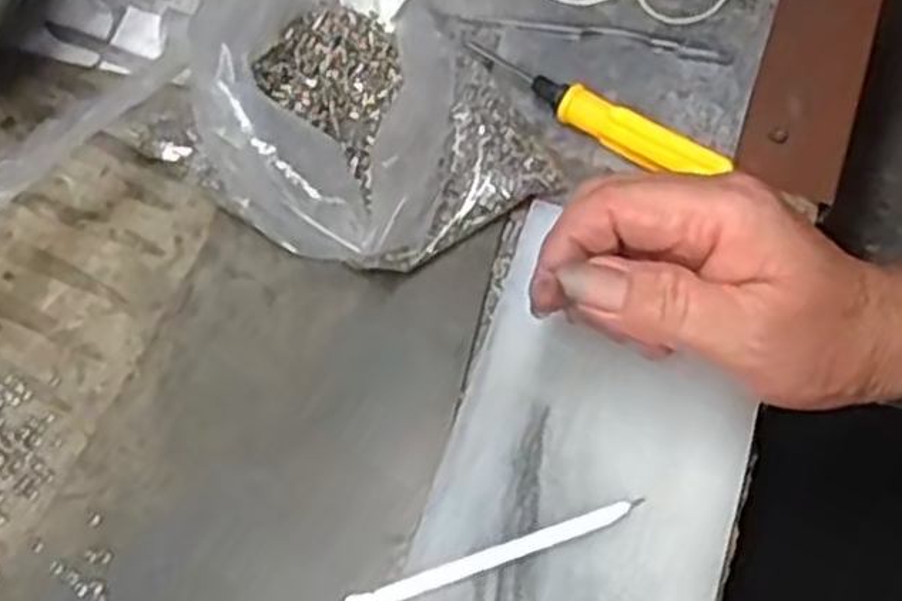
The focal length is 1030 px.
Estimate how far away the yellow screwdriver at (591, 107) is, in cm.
38.4
